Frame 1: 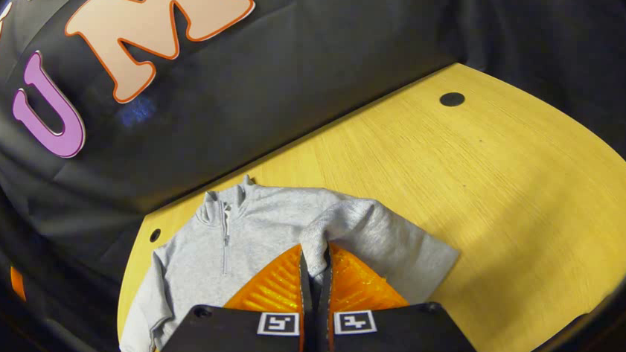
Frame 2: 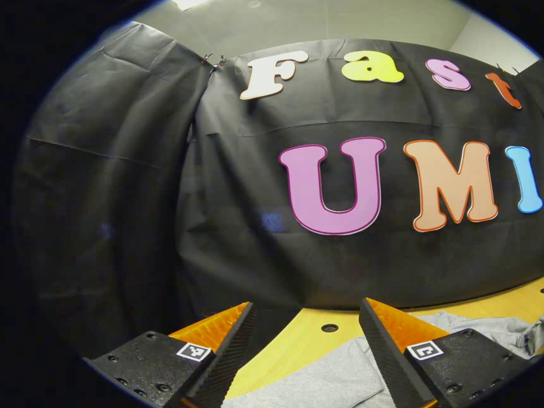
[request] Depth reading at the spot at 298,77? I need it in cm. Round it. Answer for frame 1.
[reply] Approx. 48 cm
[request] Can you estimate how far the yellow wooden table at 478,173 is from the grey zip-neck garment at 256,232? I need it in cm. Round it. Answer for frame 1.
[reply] Approx. 39 cm
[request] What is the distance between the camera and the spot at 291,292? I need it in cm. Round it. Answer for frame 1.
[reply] Approx. 9 cm
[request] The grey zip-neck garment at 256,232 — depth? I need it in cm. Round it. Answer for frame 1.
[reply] Approx. 41 cm
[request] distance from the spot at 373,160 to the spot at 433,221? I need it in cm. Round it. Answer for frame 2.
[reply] Approx. 27 cm
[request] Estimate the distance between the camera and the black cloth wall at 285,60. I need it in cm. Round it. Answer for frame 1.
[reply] Approx. 45 cm
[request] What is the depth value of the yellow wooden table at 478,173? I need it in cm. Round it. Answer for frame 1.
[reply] Approx. 30 cm
